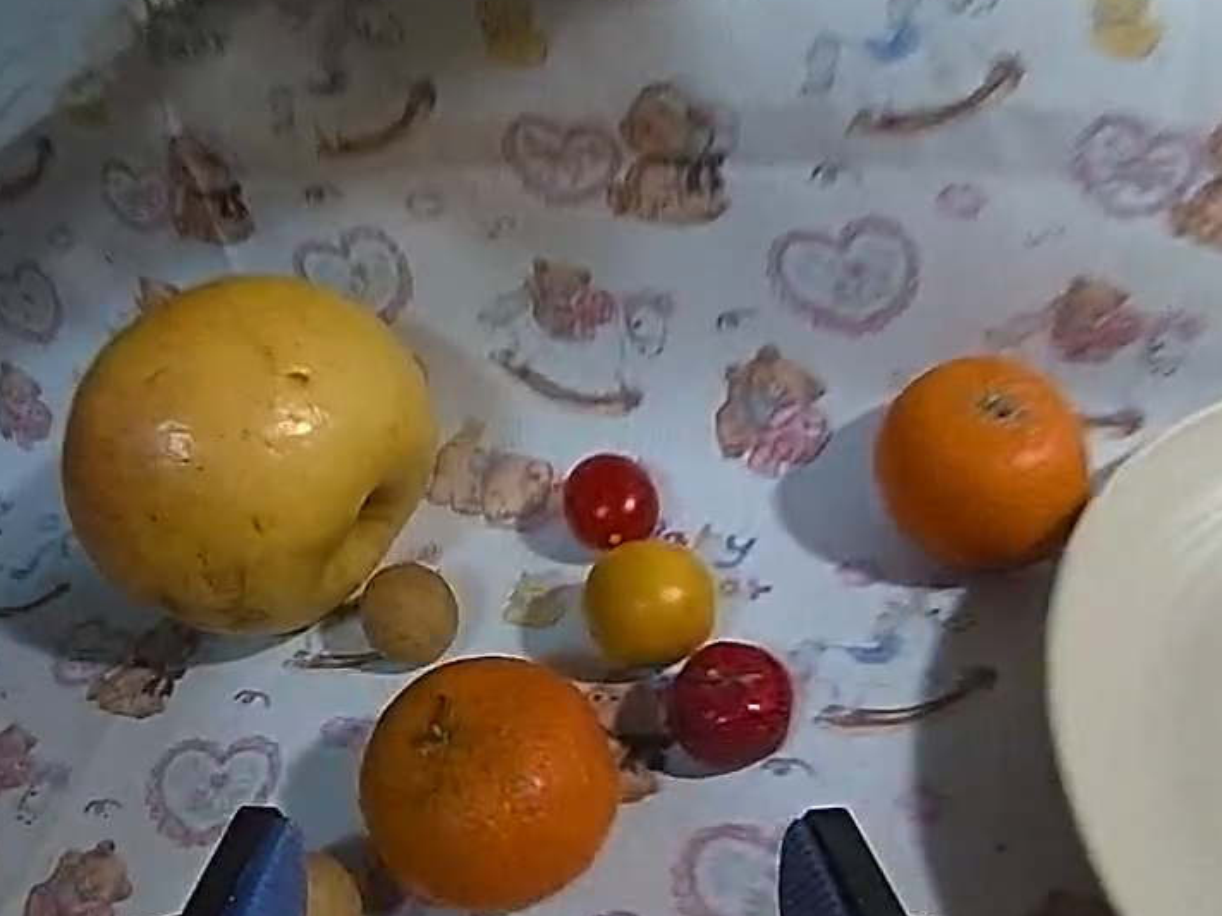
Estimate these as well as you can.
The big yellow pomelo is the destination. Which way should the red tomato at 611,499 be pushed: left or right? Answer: left
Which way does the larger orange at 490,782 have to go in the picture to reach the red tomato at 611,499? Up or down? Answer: up
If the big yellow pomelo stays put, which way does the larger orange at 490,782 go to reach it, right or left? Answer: left
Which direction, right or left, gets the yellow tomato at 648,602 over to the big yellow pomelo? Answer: left
